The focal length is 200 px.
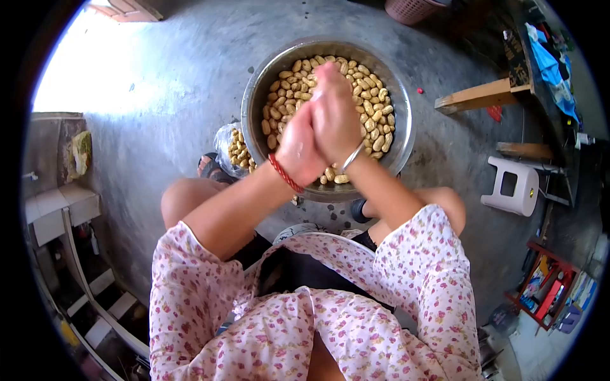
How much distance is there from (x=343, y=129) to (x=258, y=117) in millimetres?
211

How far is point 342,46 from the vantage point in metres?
0.371

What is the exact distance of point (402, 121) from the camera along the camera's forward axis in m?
0.376

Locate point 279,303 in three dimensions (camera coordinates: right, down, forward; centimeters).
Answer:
(-5.1, 14.7, 22.2)

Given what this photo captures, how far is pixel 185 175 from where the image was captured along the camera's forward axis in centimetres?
69.9

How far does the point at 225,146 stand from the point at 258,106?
1.257 ft

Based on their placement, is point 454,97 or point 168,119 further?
point 168,119

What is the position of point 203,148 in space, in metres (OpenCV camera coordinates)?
(-0.475, -0.174, 0.695)

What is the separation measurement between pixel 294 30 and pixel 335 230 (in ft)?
2.881

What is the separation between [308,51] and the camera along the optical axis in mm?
367

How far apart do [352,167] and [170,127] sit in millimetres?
855

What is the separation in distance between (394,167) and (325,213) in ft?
1.498

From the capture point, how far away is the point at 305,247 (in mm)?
361

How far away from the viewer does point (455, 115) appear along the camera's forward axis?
743mm

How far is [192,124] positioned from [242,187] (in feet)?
2.246

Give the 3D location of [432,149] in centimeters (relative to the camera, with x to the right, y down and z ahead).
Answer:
(51.2, -18.7, 76.9)

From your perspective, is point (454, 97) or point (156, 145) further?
point (156, 145)

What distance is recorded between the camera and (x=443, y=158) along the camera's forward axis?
0.784 m

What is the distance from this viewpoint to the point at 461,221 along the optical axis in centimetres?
28.1

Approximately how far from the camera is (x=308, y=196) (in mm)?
358
